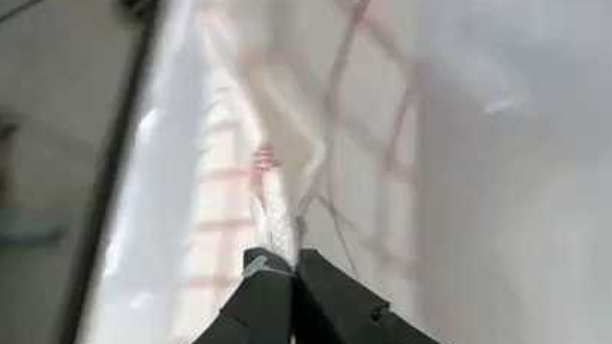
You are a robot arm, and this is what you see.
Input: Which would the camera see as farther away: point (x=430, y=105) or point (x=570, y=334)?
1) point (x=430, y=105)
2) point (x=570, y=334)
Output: 1
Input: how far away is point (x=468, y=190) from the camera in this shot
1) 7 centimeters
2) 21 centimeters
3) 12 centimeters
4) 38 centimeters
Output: 4
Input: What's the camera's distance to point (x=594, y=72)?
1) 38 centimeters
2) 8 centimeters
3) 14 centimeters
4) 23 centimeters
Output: 1
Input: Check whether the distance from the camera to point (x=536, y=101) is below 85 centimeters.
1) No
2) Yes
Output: 2
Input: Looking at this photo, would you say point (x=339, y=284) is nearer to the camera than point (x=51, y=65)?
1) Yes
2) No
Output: 1
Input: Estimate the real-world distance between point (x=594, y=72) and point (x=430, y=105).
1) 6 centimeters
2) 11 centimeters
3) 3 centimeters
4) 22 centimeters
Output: 2
